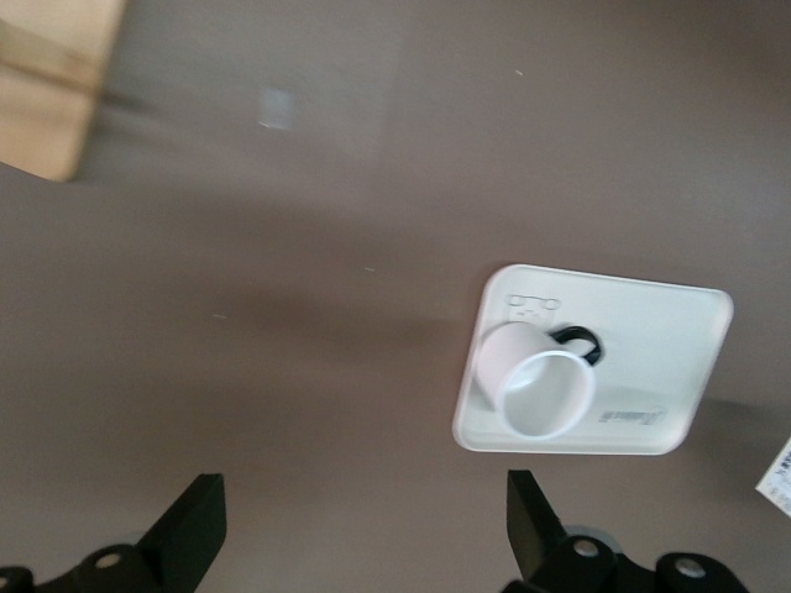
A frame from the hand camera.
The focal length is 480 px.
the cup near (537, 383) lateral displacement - 6.4 in to the right
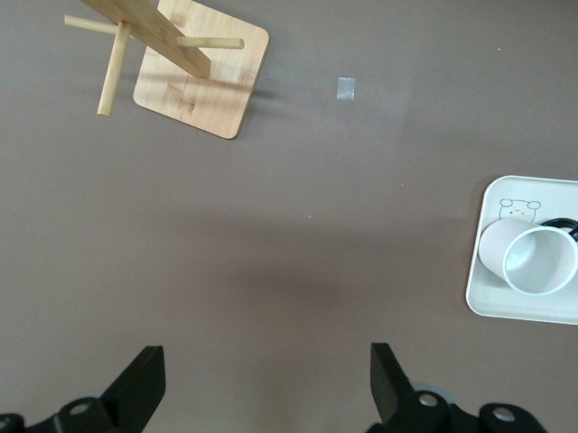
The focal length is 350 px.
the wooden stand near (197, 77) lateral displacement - 4.9 in to the left
